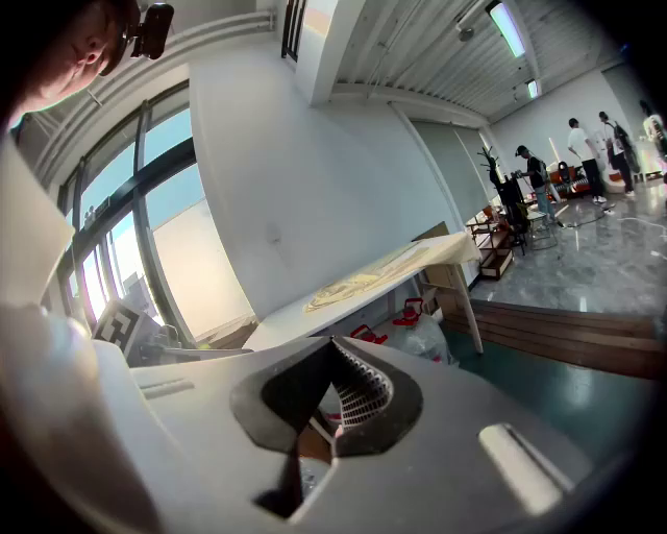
How far is the spot at pixel (x=420, y=285) from where the picture was taken? Answer in inches. Leave out the unit.
44.2
Need depth of the spot at pixel (x=375, y=272) from the camera. Answer in inches. Leave out the unit.
30.2
Looking at this photo, what's the depth of the spot at pixel (x=406, y=203)? Answer in inches. Leave out the unit.
56.5
So is the spot at pixel (x=298, y=119) further from the camera than 20 inches, would you say? Answer yes or no.
Yes.
